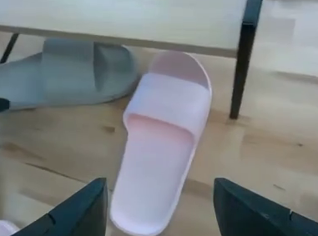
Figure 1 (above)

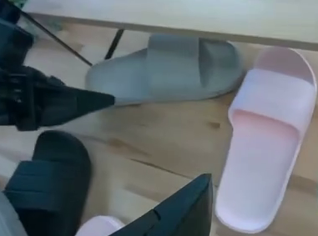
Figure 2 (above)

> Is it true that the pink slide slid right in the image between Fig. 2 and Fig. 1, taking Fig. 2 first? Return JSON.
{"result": "no"}
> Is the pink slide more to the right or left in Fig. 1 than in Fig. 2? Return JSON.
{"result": "left"}
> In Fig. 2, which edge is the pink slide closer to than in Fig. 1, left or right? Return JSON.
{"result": "right"}
